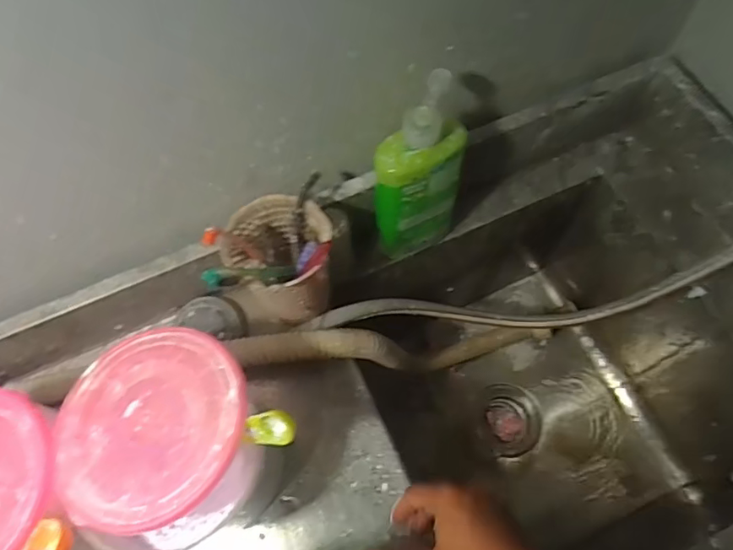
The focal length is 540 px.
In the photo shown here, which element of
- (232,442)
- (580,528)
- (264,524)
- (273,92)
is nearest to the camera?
(232,442)

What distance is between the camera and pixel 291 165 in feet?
1.835

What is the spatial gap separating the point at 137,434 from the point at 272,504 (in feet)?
0.624

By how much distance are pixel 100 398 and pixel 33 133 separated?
221mm

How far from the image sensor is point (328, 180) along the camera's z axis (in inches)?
23.33

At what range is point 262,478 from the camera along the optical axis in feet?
1.814

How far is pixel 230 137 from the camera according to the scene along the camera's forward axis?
0.499 m

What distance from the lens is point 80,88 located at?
0.435 metres

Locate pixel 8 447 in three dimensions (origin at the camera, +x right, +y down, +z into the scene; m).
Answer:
(-0.284, 0.137, 0.425)

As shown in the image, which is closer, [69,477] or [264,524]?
[69,477]

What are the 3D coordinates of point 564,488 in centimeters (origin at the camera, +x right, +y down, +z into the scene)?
(28.8, 31.2, 78.1)

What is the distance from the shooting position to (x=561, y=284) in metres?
0.910

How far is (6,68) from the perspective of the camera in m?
0.400

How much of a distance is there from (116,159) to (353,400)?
0.335 metres

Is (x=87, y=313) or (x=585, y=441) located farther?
(x=585, y=441)

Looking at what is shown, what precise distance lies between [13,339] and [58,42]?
0.305 m

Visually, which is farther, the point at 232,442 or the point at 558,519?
the point at 558,519

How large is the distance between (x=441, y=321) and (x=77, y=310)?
1.840ft

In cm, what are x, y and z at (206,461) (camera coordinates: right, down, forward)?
(-11.8, 13.8, 39.4)

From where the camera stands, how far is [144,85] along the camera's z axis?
45.4 cm

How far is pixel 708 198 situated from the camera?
0.644 m

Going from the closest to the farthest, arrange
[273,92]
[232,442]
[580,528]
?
[232,442] < [273,92] < [580,528]

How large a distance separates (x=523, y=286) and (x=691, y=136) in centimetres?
36.7
